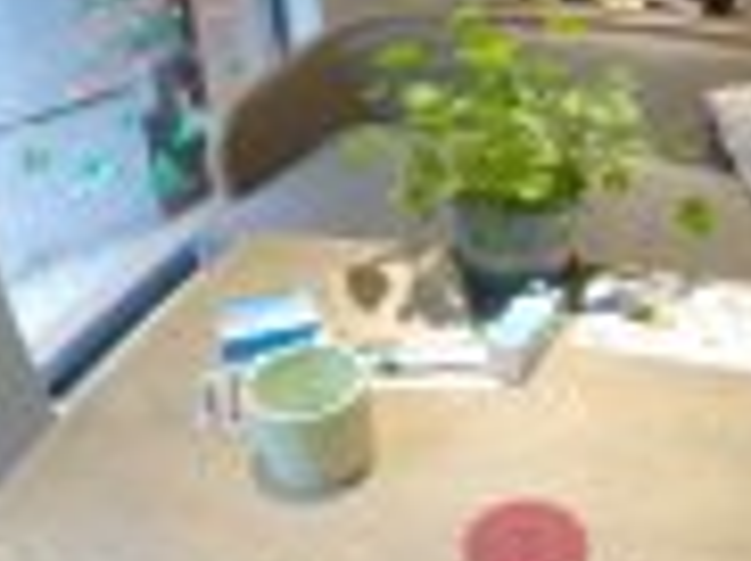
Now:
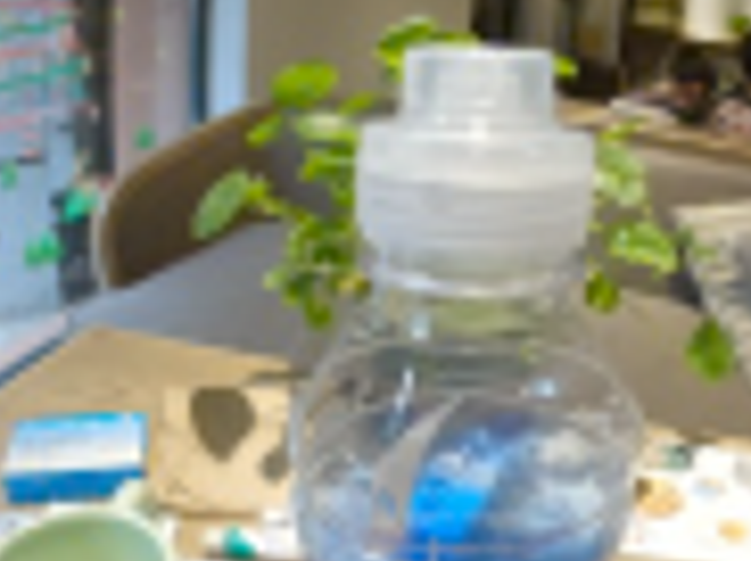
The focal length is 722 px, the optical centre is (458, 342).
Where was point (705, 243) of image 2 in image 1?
[731, 120]
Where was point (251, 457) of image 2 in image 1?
[389, 308]
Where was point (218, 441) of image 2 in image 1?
[367, 300]
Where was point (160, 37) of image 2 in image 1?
out of view
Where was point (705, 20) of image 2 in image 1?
out of view
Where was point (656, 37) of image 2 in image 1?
out of view
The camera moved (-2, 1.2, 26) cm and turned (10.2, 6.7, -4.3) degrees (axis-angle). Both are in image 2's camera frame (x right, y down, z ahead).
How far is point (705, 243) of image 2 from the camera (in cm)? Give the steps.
Same point in image 1: (731, 120)
Lens distortion: too large to triangulate
Estimated depth ≈ 126.3 cm
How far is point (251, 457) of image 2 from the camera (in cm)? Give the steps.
Same point in image 1: (389, 308)
Lens distortion: too large to triangulate
Estimated depth ≈ 47.9 cm
